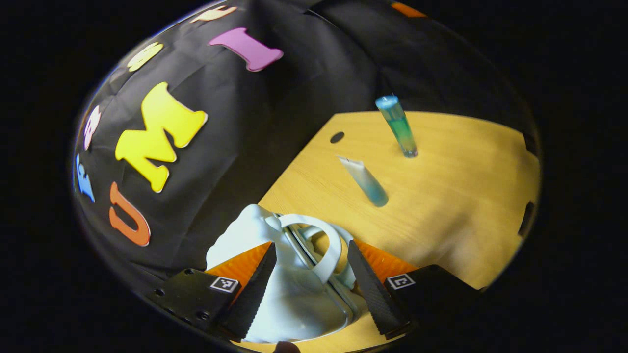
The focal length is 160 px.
Would the blue-green bottle at pixel 399,127 be more than 10 cm from the camera in this shot? Return a boolean.
True
What depth would a depth sensor at the camera report for the point at 203,189?
Roughly 42 cm
What distance separates the point at 247,188 from the point at 238,107?
Roughly 31 cm
100 cm — is the point at 238,107 closer than that to the camera? Return a boolean.
True
Need the closer of the point at 369,129 and the point at 380,166 to the camera.
The point at 380,166
Report the depth value at the point at 224,159.
Roughly 43 cm
